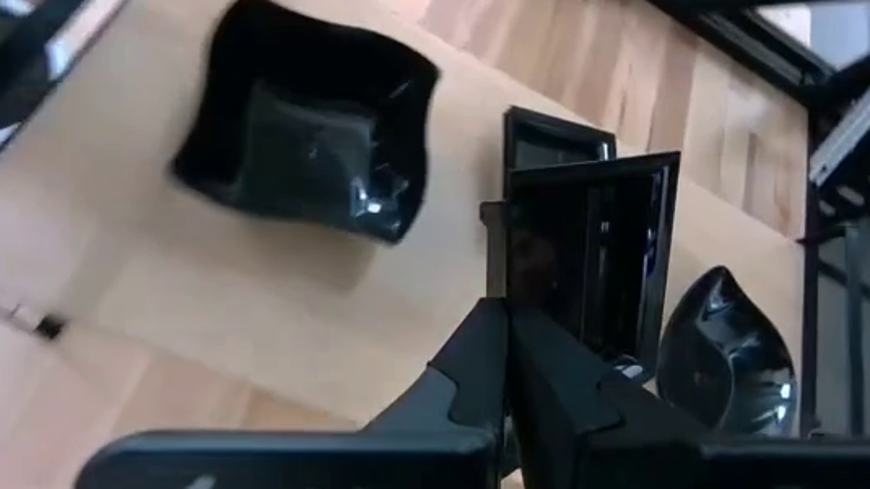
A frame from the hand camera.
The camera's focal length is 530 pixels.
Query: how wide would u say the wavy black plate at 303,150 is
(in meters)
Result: Roughly 0.088 meters
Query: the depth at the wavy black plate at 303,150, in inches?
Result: Roughly 8.9 inches
